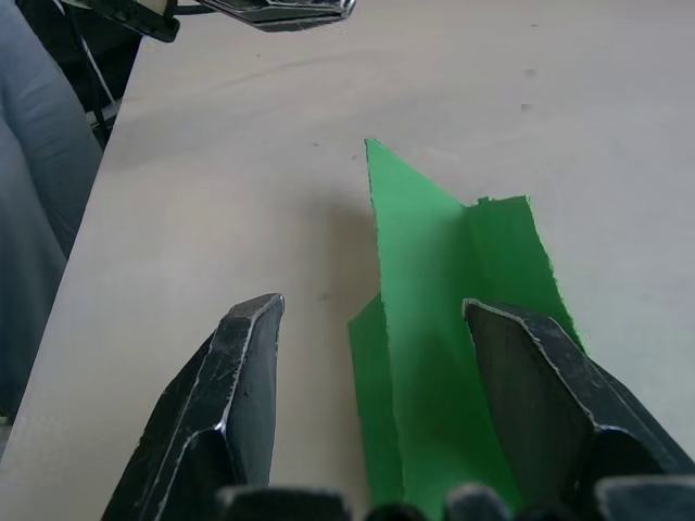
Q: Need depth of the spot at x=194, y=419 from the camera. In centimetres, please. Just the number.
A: 6.0
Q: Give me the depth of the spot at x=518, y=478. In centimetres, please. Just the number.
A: 7.7
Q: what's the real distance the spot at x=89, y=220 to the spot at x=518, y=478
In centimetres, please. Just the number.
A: 23.3
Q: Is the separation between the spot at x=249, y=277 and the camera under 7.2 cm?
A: no
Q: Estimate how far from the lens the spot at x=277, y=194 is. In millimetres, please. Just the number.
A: 214
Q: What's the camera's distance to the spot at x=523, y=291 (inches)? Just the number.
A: 5.0
